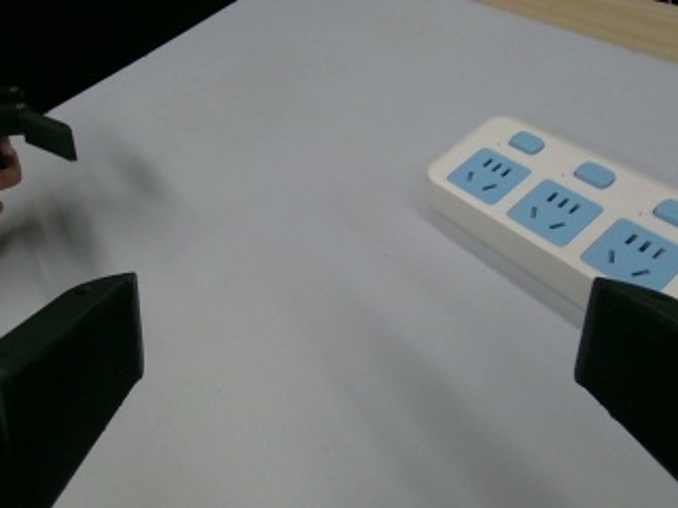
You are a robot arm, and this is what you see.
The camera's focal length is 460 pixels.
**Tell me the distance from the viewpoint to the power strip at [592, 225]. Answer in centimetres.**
Depth: 23.5 centimetres.

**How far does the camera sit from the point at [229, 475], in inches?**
It's 9.0 inches away.

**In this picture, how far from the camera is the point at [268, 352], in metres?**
It's about 0.263 metres away.

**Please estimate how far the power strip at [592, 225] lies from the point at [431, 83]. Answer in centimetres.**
Straight line: 19.0 centimetres.

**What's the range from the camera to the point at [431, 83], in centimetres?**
I'd say 37.1 centimetres.

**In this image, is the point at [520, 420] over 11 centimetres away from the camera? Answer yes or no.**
yes

